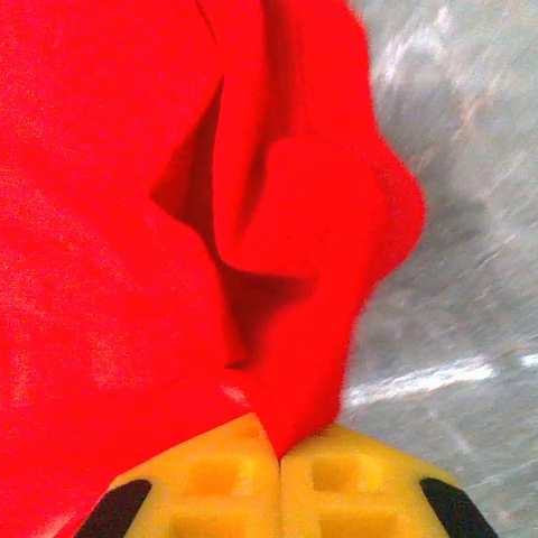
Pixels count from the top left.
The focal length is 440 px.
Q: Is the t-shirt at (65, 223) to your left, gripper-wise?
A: yes
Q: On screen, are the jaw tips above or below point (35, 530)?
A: above
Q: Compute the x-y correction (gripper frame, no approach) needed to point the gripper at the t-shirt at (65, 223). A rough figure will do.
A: left: 7 centimeters; up: 2 centimeters
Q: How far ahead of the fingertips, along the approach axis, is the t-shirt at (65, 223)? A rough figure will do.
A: approximately 7 centimeters
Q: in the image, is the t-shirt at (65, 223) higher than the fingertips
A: yes
